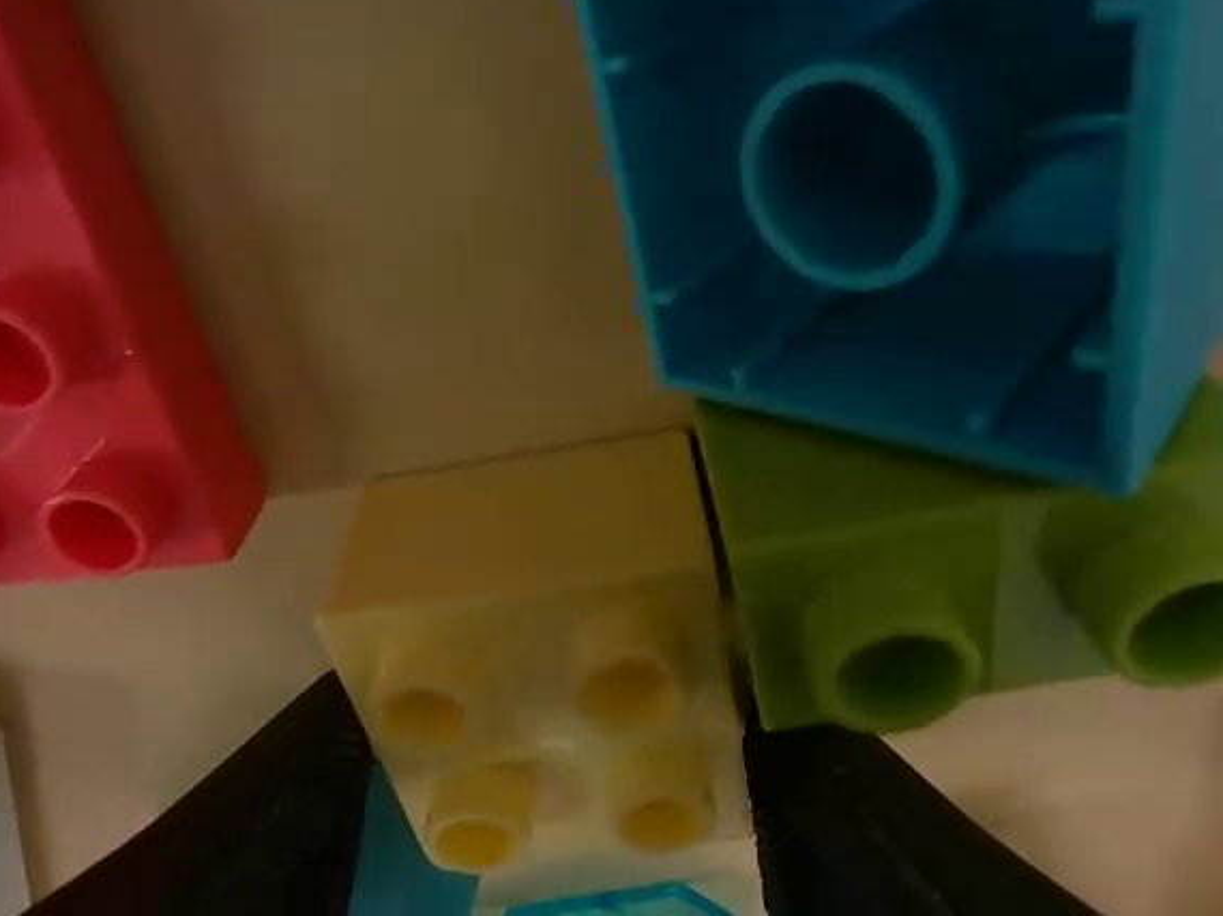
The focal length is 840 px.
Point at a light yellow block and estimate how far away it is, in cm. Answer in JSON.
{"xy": [520, 627], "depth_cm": 6.6}
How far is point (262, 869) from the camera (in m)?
0.063
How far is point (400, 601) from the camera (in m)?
0.066
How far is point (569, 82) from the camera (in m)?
0.064
